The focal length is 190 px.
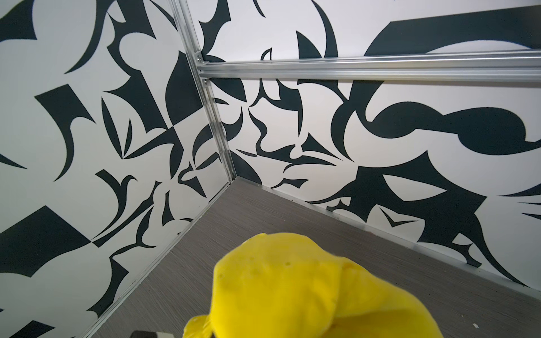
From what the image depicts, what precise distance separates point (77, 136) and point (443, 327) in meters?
0.849

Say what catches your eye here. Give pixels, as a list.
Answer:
- yellow cloth [292, 292]

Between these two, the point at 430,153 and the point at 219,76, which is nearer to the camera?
the point at 430,153

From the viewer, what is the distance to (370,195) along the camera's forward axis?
0.521 metres

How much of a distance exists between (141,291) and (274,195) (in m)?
0.478

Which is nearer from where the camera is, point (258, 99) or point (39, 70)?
point (39, 70)

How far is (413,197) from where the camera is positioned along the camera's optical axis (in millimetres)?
457

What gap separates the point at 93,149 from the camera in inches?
17.56

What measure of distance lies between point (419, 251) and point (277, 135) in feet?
1.553

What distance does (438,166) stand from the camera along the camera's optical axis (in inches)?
15.44

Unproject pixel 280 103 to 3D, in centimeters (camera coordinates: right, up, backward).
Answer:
(5.9, 17.4, -52.0)

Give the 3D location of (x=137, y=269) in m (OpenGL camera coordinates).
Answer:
(-0.390, -0.299, -0.612)

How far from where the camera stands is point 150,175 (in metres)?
0.573

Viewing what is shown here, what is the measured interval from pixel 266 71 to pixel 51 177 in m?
0.516

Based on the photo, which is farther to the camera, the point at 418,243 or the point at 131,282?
the point at 131,282

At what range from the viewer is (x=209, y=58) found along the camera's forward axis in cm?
56.5

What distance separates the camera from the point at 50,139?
1.266 feet

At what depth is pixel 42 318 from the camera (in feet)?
1.447
